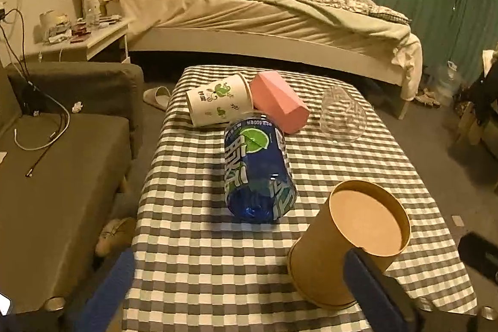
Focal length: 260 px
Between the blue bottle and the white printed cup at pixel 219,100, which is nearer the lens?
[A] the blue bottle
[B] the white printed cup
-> A
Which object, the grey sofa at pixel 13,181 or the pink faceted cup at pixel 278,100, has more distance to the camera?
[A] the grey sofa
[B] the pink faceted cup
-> A
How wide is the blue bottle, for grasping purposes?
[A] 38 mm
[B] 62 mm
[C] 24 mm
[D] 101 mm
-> B
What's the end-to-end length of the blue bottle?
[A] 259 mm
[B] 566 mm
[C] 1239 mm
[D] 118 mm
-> D
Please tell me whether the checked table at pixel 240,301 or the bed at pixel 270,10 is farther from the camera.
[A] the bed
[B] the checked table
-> A
